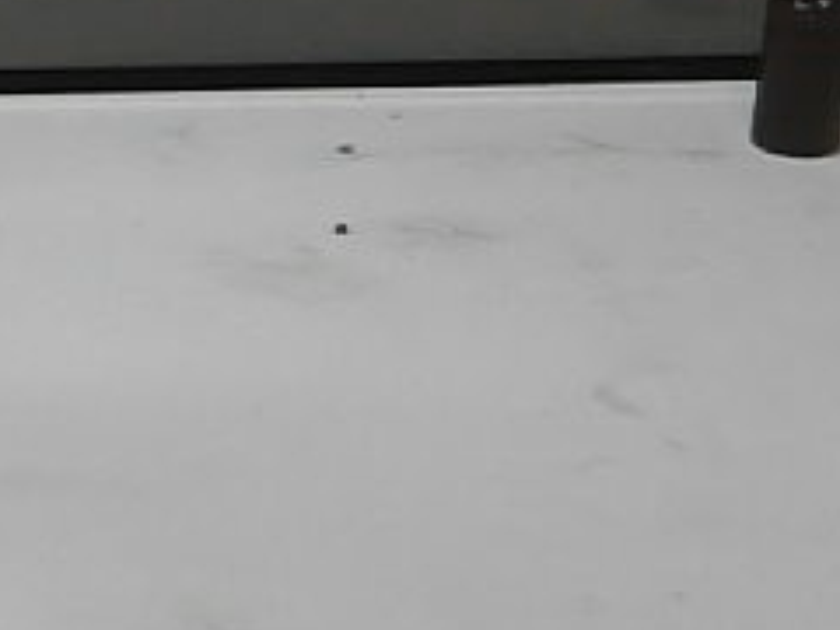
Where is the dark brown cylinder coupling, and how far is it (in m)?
(810, 36), 0.574 m
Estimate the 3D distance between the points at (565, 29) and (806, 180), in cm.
12.1
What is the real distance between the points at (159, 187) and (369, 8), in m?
0.129
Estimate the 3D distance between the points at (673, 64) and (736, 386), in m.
0.234
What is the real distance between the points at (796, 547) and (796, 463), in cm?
3.6
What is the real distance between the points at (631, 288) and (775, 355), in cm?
4.9
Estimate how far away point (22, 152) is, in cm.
61.0
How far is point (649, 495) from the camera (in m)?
0.411
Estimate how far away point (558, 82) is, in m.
0.653
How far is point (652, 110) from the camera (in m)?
0.633
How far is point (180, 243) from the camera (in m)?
0.543
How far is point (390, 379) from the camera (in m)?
0.464
